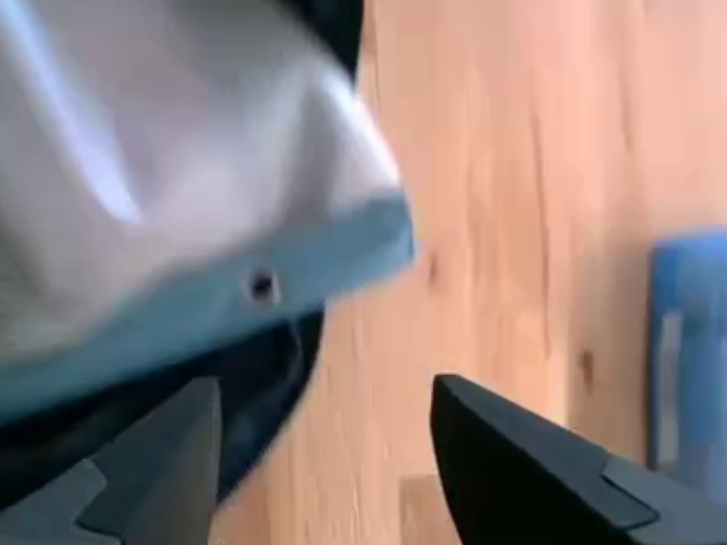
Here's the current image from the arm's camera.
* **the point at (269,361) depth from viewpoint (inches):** 8.2
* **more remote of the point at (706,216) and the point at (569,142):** point at (706,216)
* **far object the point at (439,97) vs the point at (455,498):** point at (439,97)
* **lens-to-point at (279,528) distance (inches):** 9.4
